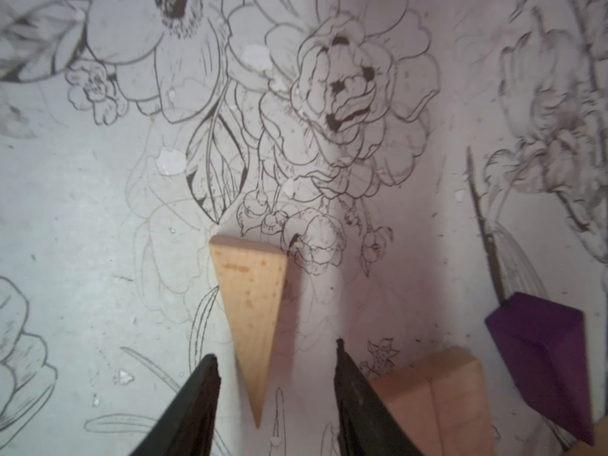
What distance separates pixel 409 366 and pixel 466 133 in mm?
117

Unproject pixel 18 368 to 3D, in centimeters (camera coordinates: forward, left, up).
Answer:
(9.1, 11.4, -5.2)

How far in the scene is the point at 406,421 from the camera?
0.417ft

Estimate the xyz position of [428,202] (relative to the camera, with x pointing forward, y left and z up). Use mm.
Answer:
(140, -63, 13)

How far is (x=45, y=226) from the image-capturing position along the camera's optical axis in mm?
91

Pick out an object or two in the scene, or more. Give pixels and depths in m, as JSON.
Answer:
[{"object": "wooden wedge", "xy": [254, 301], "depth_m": 0.087}]

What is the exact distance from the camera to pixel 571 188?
16.7 centimetres

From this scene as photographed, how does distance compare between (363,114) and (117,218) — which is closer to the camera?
(117,218)

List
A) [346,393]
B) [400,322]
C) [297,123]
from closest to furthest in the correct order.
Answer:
[346,393] < [297,123] < [400,322]

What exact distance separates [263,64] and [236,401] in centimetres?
14.3

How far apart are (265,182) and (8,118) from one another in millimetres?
101

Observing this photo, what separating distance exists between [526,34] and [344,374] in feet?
0.620

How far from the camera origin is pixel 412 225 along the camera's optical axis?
13.8 centimetres

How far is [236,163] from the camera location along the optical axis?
0.111m

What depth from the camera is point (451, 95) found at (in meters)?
0.140

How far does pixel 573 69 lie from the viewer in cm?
16.2

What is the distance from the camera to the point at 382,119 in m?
0.130

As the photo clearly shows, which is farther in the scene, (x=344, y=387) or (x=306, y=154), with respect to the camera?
(x=306, y=154)
